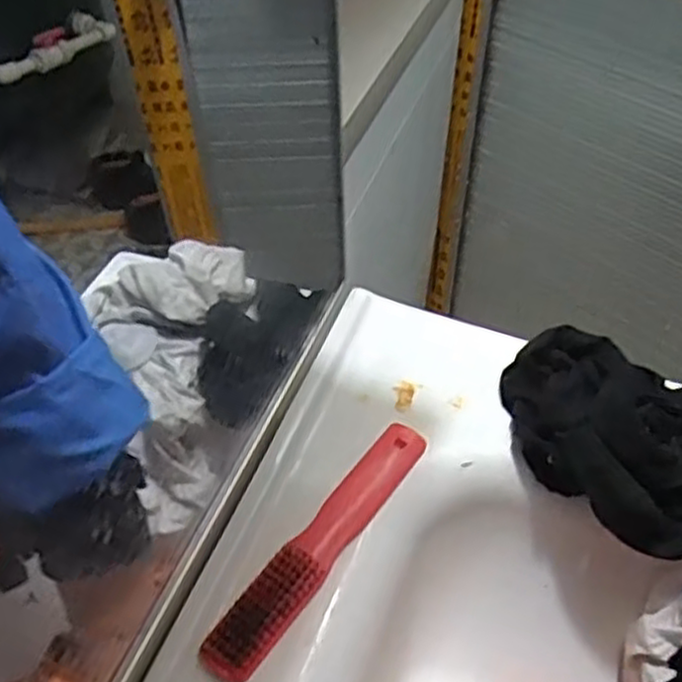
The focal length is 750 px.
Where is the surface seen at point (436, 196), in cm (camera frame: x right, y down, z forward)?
(12.9, -19.5, 102.2)

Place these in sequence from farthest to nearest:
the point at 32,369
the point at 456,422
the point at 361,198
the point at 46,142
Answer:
the point at 46,142, the point at 361,198, the point at 456,422, the point at 32,369

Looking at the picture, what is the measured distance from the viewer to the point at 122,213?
71.96 inches

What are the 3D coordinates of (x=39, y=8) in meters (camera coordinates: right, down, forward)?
(-0.592, -0.652, 1.515)

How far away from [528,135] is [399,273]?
0.981 ft

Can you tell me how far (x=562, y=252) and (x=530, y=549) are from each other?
19.52 inches

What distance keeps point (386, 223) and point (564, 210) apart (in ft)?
0.880

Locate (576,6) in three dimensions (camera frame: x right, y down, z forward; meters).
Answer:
(0.235, -0.333, 0.757)

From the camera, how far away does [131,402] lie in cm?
43.8

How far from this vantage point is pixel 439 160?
986mm

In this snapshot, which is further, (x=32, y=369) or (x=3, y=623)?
(x=3, y=623)

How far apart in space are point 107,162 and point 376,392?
1.340 meters

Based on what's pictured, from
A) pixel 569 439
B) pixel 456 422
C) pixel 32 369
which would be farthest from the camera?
pixel 456 422

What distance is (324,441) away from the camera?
58.0 centimetres

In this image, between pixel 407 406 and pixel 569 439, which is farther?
pixel 407 406

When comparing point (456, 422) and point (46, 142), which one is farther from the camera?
point (46, 142)

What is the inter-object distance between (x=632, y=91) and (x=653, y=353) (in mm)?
313

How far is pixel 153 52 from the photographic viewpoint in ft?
2.495

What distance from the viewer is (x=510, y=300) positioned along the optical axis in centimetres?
103.9

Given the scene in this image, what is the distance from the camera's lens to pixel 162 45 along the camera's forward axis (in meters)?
0.756

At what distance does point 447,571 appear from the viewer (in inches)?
21.74

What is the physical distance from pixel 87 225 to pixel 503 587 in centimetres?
156.3

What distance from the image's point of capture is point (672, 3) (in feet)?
2.246
